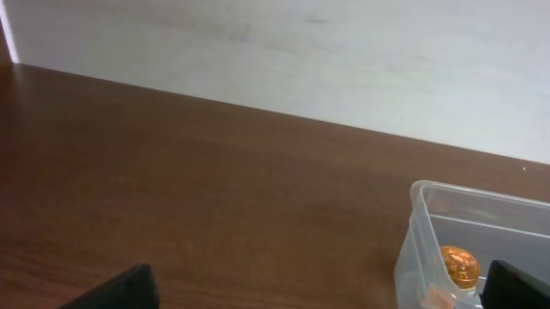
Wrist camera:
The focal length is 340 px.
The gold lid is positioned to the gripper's right.
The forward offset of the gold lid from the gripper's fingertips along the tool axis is 146 mm.
